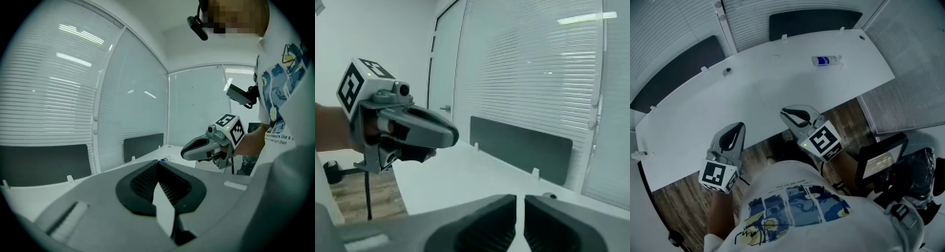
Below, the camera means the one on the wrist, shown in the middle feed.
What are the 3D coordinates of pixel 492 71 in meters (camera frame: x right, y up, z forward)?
(0.124, 0.370, 0.937)

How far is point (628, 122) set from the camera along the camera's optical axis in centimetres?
32.4

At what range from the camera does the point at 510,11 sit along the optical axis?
2.563 feet

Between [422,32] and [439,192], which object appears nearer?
[439,192]

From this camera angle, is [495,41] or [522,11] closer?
[522,11]

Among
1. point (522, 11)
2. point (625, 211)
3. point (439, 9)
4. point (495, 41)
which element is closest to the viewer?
point (625, 211)

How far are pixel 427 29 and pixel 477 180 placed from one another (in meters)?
2.291

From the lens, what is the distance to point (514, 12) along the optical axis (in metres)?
0.756

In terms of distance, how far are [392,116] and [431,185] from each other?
55.9 centimetres

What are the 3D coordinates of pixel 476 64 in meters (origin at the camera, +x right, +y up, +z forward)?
(0.016, 0.476, 1.092)

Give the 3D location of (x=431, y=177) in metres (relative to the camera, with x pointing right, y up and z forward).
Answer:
(-0.209, -0.249, 0.727)

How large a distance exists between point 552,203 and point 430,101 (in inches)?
83.08

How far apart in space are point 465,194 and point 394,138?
48.9 centimetres

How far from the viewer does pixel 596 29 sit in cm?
38.3

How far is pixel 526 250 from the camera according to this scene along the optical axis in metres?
0.305

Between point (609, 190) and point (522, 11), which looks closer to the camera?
point (609, 190)

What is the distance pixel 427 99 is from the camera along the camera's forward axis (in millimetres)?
2212

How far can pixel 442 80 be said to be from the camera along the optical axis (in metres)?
1.668

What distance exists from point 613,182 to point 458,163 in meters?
0.804

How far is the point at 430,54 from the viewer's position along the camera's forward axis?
207.7cm

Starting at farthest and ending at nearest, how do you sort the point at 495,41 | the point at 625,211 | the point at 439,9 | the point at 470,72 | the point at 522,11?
the point at 439,9
the point at 470,72
the point at 495,41
the point at 522,11
the point at 625,211

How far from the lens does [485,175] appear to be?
728 millimetres

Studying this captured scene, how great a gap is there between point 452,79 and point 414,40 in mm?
1206
